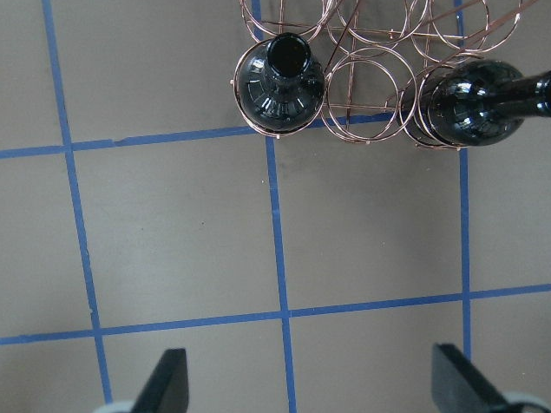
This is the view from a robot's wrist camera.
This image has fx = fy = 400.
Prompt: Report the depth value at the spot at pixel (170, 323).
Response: About 524 millimeters

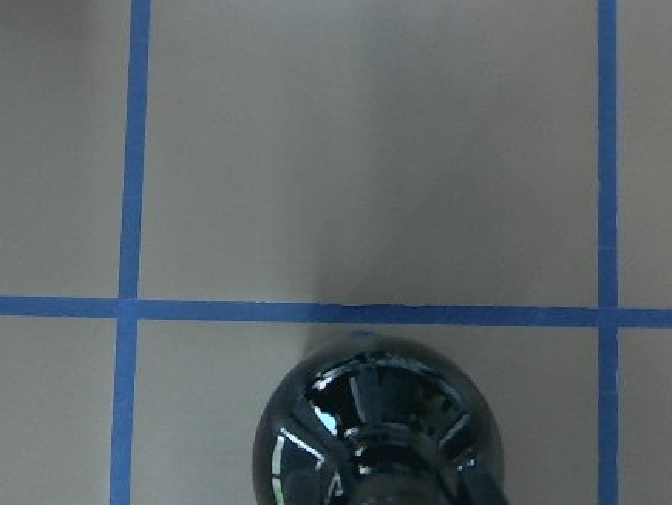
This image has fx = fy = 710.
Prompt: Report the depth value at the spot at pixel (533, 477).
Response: About 354 millimeters

